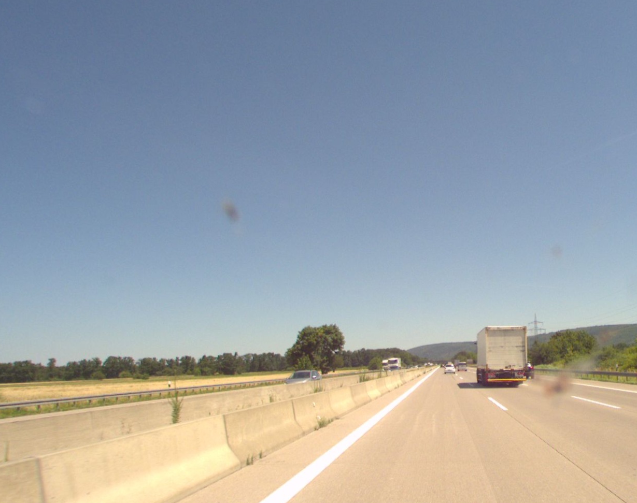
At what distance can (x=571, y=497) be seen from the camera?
187 inches

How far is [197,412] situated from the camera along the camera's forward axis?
465 inches

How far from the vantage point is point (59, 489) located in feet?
15.1

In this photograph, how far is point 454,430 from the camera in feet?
34.6

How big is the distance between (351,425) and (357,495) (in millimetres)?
7215

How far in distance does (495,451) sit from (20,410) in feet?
109

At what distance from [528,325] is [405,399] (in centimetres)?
1121

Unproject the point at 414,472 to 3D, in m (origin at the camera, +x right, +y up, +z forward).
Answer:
(1.30, -3.00, 6.52)

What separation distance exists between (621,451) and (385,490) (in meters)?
4.43

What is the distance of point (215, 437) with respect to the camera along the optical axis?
7464 mm

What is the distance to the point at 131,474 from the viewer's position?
18.2 ft

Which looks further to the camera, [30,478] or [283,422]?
[283,422]

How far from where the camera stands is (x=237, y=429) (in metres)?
8.21

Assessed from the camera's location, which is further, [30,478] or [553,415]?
[553,415]

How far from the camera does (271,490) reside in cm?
606

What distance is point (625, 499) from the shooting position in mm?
4423

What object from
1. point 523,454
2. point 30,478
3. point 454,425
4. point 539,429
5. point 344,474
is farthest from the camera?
point 454,425

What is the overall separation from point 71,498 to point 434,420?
9682 mm

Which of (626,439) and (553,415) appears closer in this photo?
(626,439)

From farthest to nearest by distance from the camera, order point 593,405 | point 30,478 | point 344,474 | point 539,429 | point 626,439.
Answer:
point 593,405 → point 539,429 → point 626,439 → point 344,474 → point 30,478

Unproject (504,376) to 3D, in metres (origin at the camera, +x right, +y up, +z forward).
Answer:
(11.13, -7.22, 28.13)

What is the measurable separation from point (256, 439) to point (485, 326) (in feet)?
76.3

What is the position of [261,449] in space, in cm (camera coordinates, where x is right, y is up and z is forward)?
(-96, -330, 849)
